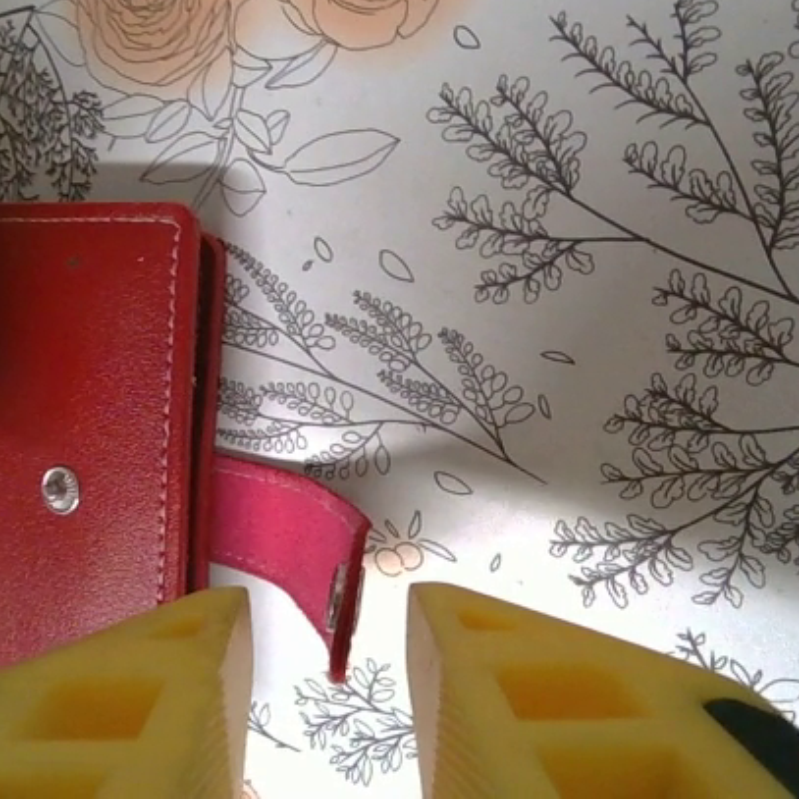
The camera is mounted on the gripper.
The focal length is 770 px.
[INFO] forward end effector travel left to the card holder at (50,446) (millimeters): 48
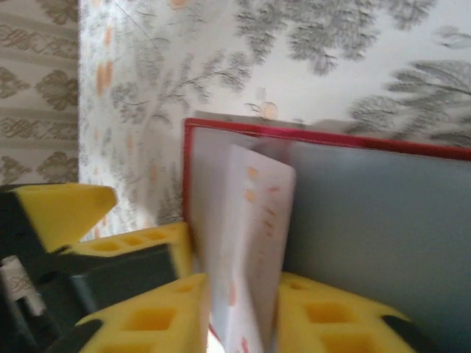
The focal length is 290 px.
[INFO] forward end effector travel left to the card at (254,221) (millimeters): 15
